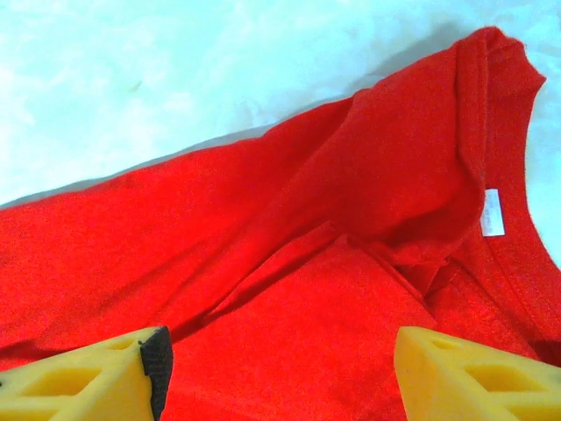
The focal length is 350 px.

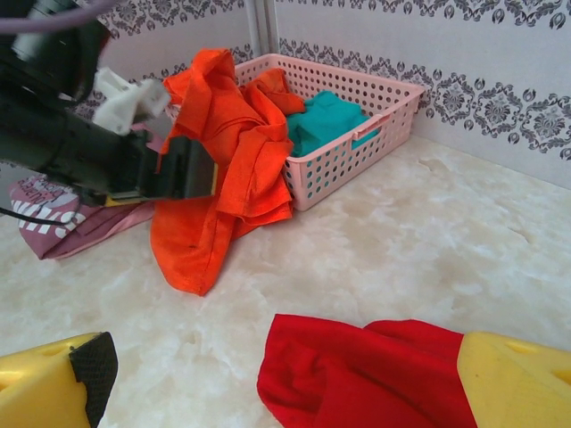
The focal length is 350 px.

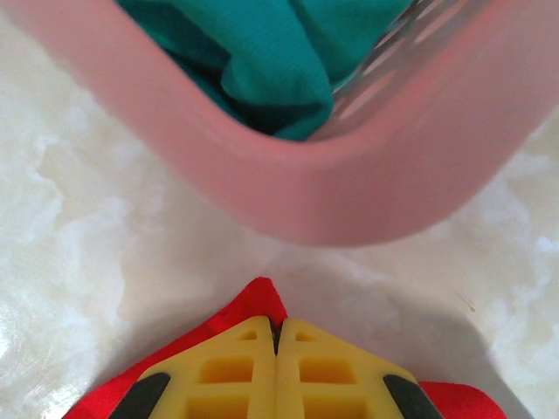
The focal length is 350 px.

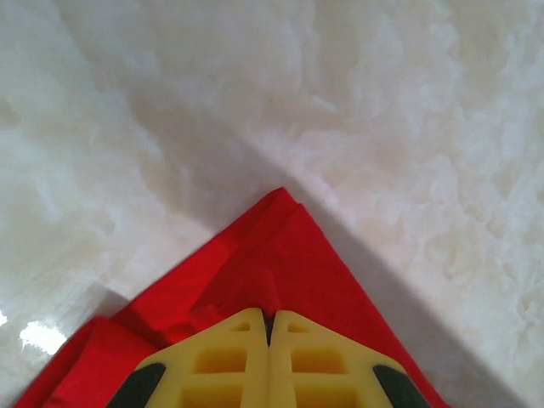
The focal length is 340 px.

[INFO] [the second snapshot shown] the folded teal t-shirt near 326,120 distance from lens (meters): 0.554
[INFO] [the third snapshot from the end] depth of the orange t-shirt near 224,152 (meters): 0.409
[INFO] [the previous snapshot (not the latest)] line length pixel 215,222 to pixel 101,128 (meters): 0.044
